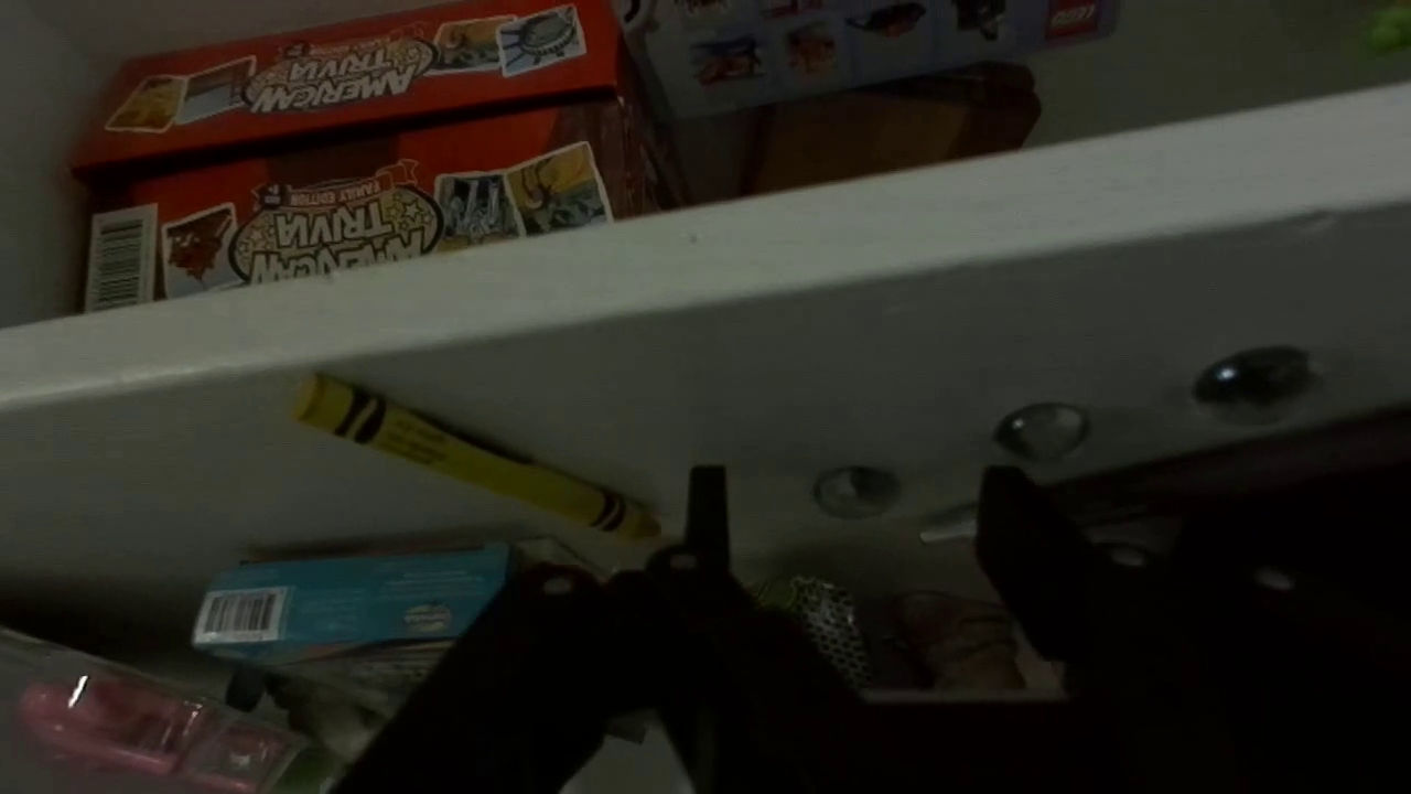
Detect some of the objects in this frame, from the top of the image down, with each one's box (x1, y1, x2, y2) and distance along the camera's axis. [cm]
1. purple lego box: [617, 0, 1118, 118]; 34.2 cm
2. red trivia game box: [72, 0, 680, 311]; 35.4 cm
3. brown box: [743, 64, 1041, 195]; 40.0 cm
4. yellow crayon: [295, 376, 660, 539]; 14.5 cm
5. blue box: [193, 544, 513, 713]; 19.4 cm

